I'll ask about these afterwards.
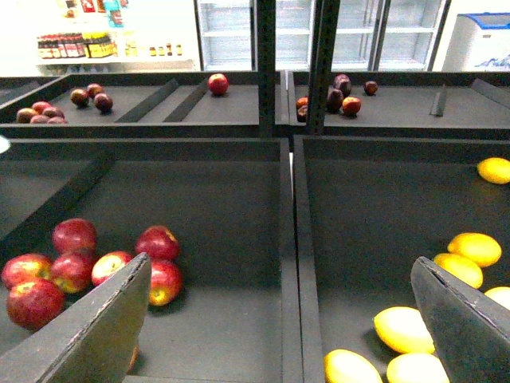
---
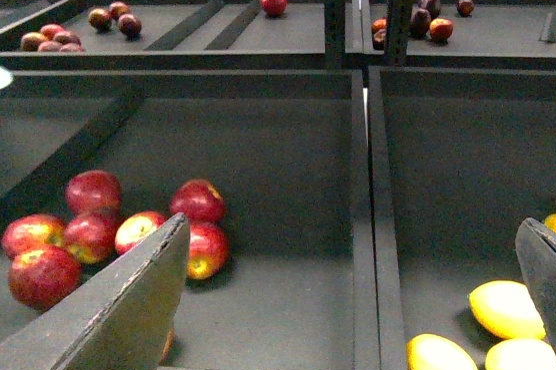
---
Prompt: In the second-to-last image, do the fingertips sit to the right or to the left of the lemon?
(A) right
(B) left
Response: (B)

